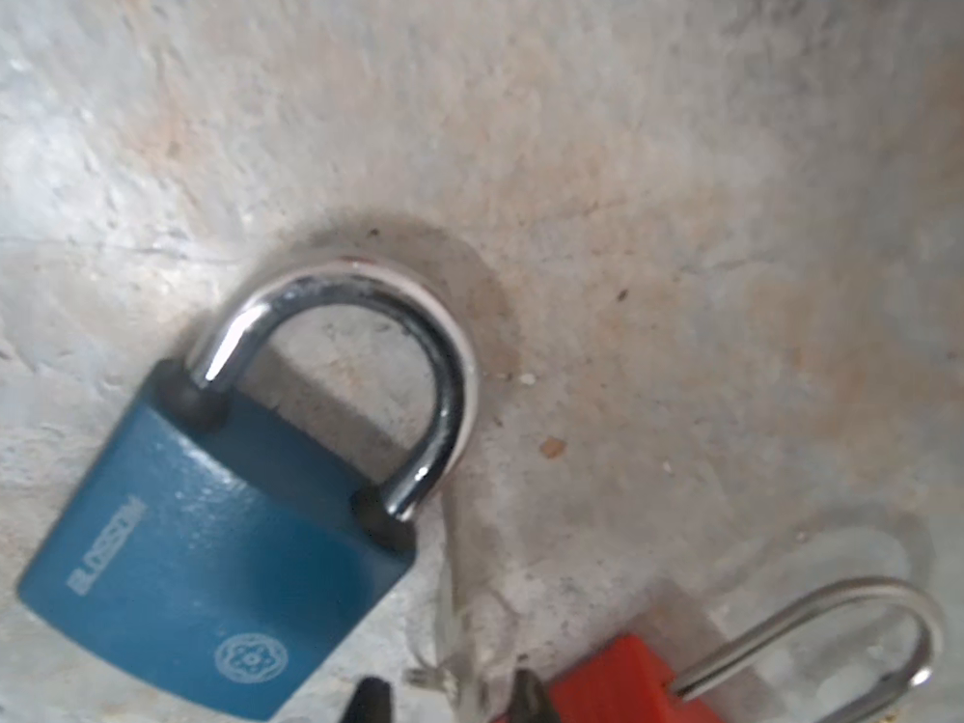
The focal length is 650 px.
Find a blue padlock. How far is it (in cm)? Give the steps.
Location: (225, 546)
Endpoints: (147, 682), (406, 269)
Apparent span = sqrt((406 - 147)^2 + (682 - 269)^2) = 487 px
Real span: about 6.8 cm
Distance = focal length * real span / apparent span = 650 * 6.8 / 487 = 9.1 cm
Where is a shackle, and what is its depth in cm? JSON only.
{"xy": [867, 590], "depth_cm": 10.8}
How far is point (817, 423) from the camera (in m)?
0.101
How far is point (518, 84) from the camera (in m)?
0.081
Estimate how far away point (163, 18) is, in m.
0.077
